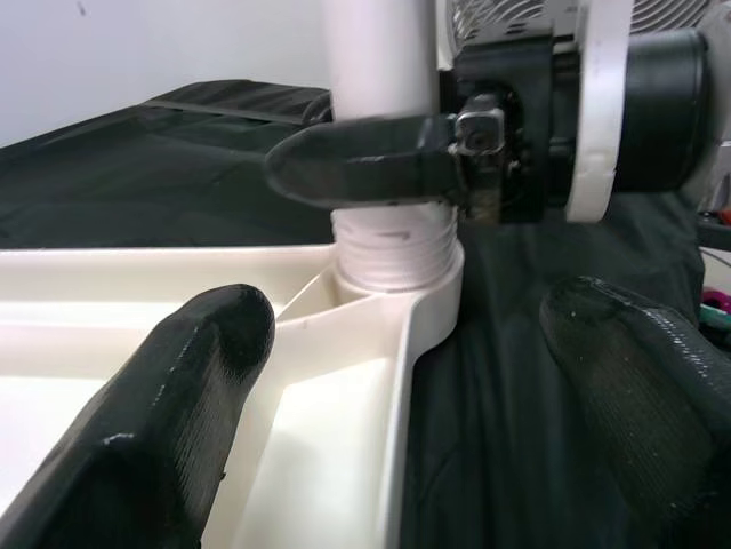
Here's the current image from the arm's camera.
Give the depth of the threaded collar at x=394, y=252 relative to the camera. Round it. Roughly 18 centimetres
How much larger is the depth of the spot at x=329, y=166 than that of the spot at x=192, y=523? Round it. Roughly 8 centimetres
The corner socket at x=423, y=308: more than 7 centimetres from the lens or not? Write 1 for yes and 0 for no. 1
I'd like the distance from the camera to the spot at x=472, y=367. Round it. Roughly 19 centimetres
